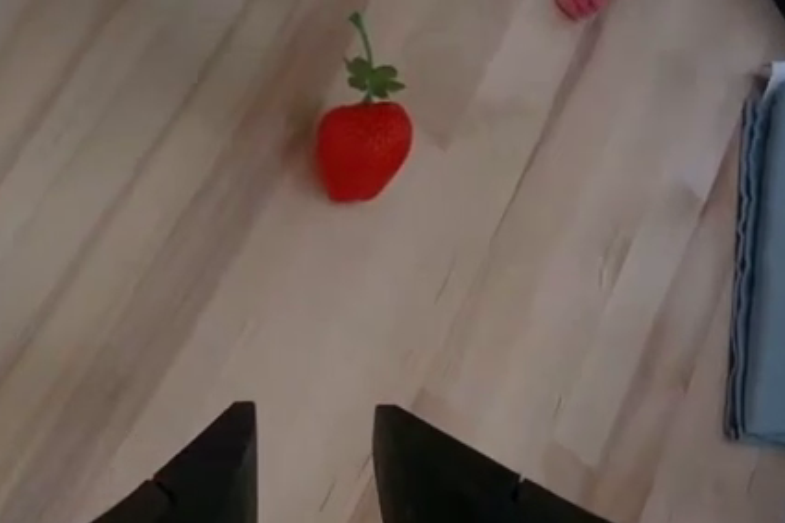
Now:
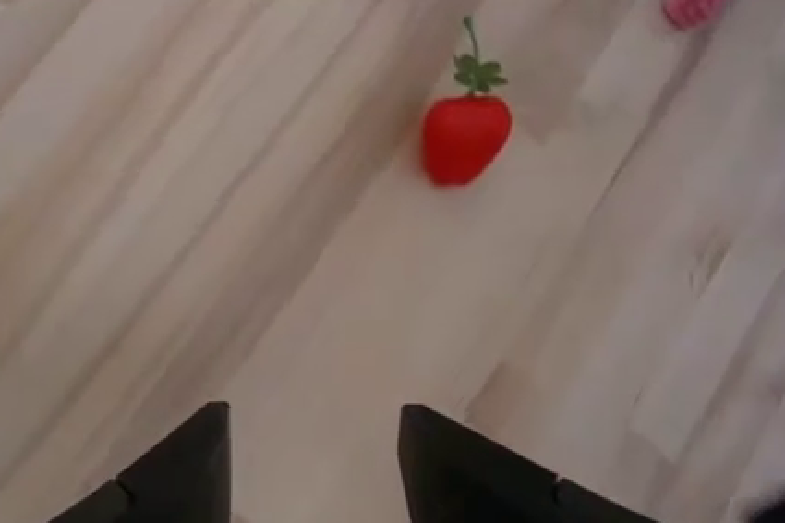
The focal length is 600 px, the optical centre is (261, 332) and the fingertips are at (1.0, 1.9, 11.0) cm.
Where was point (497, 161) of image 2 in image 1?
[401, 172]
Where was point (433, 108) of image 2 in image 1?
[327, 117]
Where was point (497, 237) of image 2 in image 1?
[406, 254]
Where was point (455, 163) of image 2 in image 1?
[356, 177]
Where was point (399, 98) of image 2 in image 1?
[288, 106]
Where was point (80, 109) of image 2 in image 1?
out of view
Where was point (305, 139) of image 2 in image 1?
[184, 158]
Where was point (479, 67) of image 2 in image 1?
[373, 71]
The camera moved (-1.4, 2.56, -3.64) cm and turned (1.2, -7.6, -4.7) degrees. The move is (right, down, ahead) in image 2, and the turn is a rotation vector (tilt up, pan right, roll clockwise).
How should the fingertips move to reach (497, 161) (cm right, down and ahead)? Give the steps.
Match in image 1: (401, 172)
Lens distortion: small
Corrected for the turn = (401, 172) rotated by (-1.2, 7.6, 4.7) degrees = (500, 195)
Parallax in y = 195 - 161 = 34 px
Pixels from centre = 195 - 332 = -137 px
Depth = (focal length * move down - pixels from centre * move ahead) / parallax = (600 * 2.56 - (-137) * (-3.64)) / 34 = (1536 - 498.68) / 34 = 1037.32 / 34 = 30.5 cm
Right of the camera: about 12.2 cm
Down from the camera: about -8.8 cm
Offset = (right, down, depth) - fingertips = (12.2, -8.8, 30.5) - (1.0, 1.9, 11.0) = (11.2, -10.7, 19.5) cm
Is that point where the fingertips would close? no
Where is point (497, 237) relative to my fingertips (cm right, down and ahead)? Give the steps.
Match in image 1: (406, 254)
Lens distortion: small
Corrected for the turn = (406, 254) rotated by (-1.2, 7.6, 4.7) degrees = (499, 280)
Parallax in y = 280 - 237 = 43 px
Pixels from centre = 280 - 332 = -52 px
Depth = (focal length * move down - pixels from centre * move ahead) / parallax = (600 * 2.56 - (-52) * (-3.64)) / 43 = (1536 - 189.28) / 43 = 1346.72 / 43 = 31.3 cm
Right of the camera = (x - centre x) * depth / focal length = (497 - 261) * 31.3 / 600 = 12.3 cm
Down from the camera = (y - centre y) * depth / focal length = (237 - 332) * 31.3 / 600 = -5.0 cm
Offset = (right, down, depth) - fingertips = (12.3, -5.0, 31.3) - (1.0, 1.9, 11.0) = (11.3, -6.9, 20.3) cm
Is that point where the fingertips would close? no
